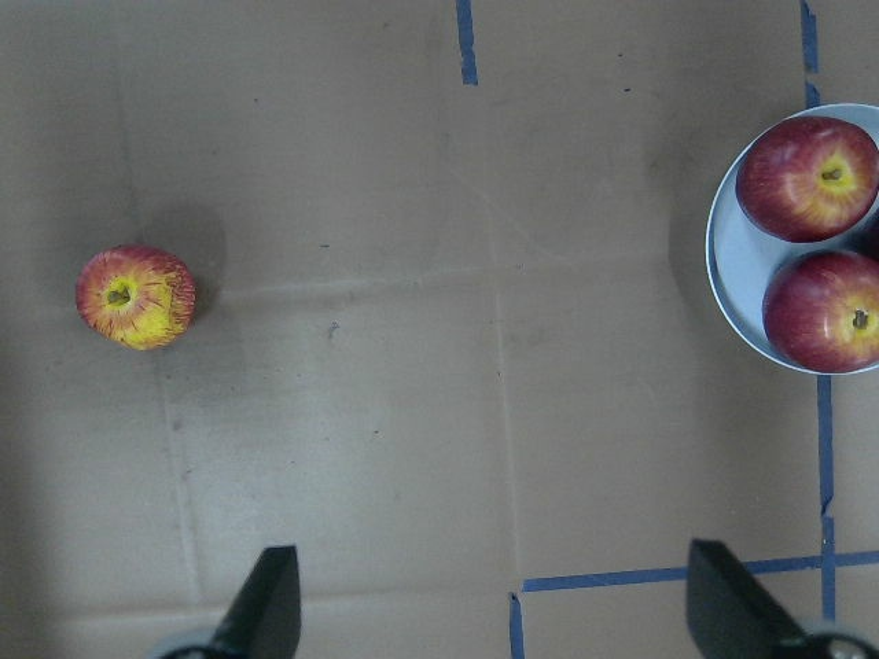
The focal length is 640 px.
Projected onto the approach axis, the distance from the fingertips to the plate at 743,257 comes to 0.299 metres.
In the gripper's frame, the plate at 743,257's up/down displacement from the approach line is 0.080 metres up.
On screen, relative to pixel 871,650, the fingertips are higher.
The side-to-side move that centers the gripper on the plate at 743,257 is 0.197 metres right.
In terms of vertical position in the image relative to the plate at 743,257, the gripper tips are further down.
